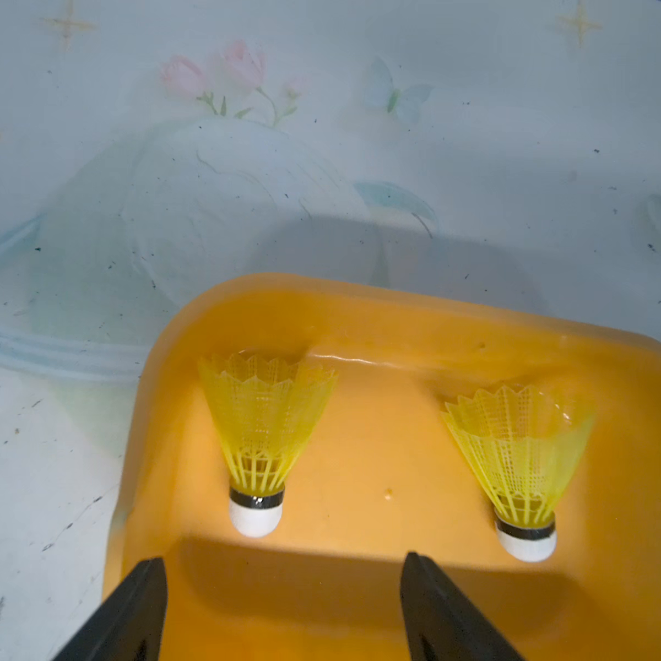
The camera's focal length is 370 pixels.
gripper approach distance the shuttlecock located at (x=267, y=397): 7.1cm
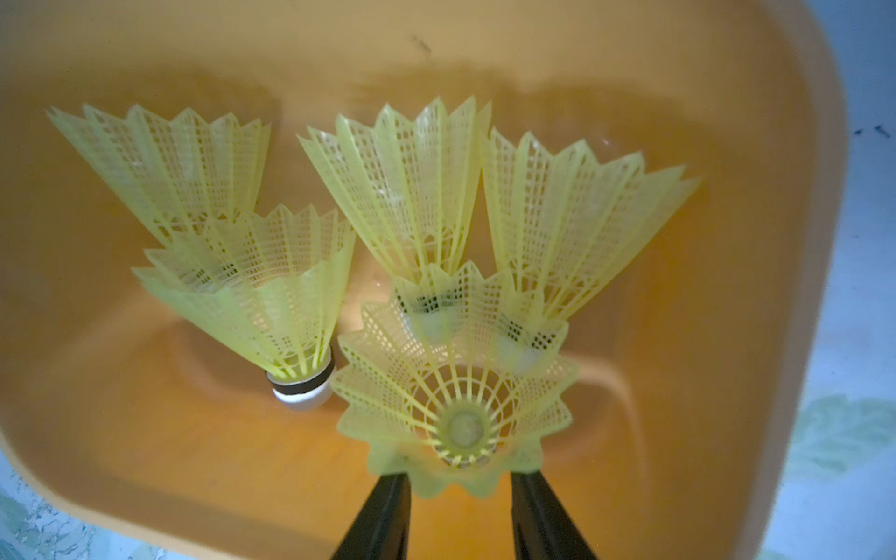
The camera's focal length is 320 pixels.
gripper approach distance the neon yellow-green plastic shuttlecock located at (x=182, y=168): 5.6cm
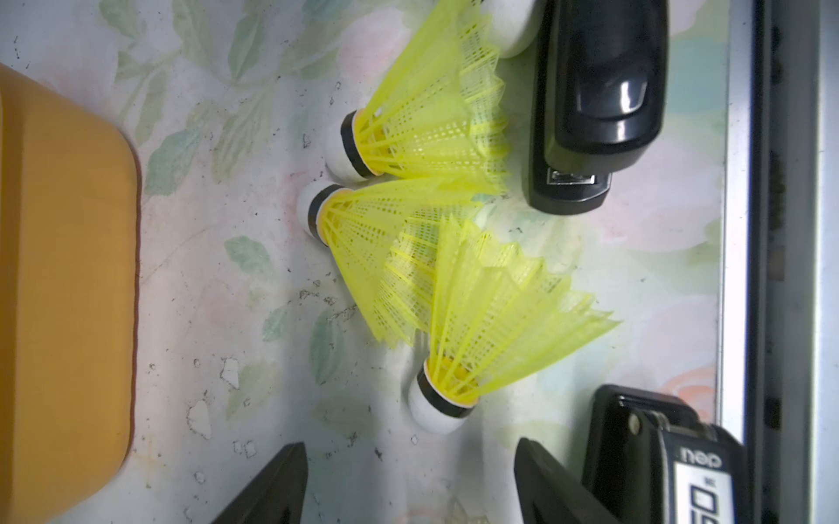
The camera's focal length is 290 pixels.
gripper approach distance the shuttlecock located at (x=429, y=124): 4.7cm
